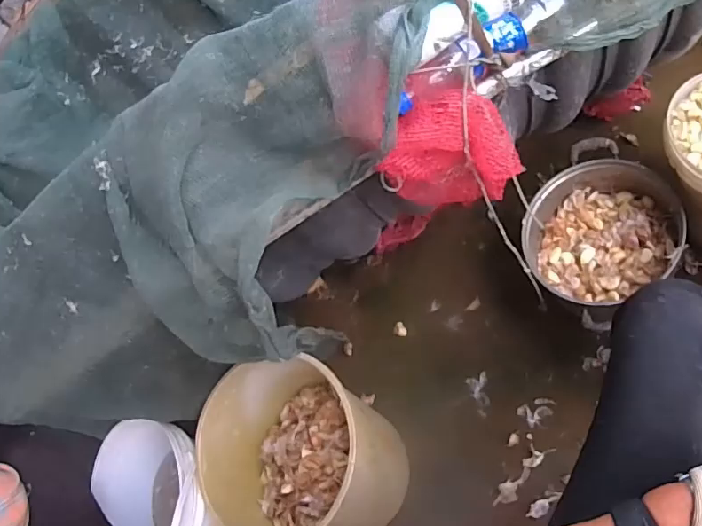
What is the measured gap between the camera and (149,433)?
1080mm

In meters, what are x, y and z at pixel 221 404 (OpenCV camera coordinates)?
(-0.232, 0.247, 0.920)

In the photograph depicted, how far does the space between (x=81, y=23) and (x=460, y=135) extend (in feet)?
4.339

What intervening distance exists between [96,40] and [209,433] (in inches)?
45.64

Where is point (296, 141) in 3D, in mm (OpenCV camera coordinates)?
(-61, -130, 580)

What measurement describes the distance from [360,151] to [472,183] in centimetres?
13.2

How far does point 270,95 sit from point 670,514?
525 mm

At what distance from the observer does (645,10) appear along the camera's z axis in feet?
1.721

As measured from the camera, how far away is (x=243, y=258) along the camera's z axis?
53.6 centimetres

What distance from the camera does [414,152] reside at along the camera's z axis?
22.16 inches

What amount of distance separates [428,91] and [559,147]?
611 millimetres

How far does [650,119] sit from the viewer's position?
1.031 meters

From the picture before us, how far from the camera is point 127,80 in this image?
1.484 m

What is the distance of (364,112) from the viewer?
1.669ft

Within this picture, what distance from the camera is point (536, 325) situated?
0.976m

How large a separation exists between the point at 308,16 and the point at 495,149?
24.2 cm

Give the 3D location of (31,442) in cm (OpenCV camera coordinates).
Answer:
(-58.9, 32.0, 82.1)

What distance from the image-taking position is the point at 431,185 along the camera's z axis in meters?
0.611
